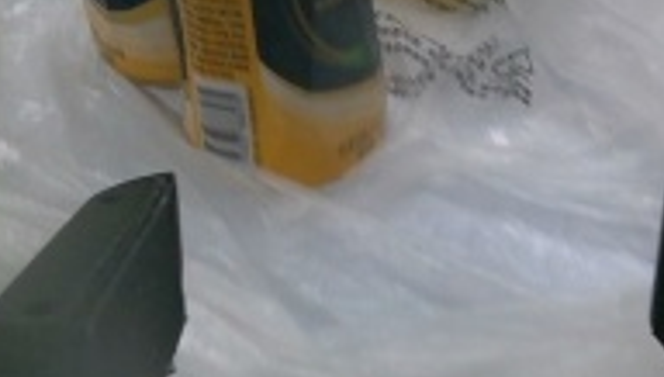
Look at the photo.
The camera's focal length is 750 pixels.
Can you tell how far the bag at (589, 191) is from the camera in cm? Answer in JSON.

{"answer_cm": 21.0}

Where along the depth axis is point (1, 81), counting from the camera in cm? Answer in JSON.

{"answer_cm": 26.0}

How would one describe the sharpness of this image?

The image is rather blurry, and the small printed text is not clearly legible.

What distance is there between point (558, 22) and the bag at (589, 191) in cm? Answer in JSON.

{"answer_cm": 6.9}

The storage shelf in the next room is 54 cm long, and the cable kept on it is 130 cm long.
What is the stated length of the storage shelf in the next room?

The storage shelf is stated to be 54 cm long.

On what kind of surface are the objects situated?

The objects are situated on a crinkled, whitish, translucent sheet that resembles a plastic bag.

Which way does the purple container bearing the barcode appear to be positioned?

The container bearing the barcode is not purple but mainly yellow-orange with a dark section, and it appears near the top of the photo.

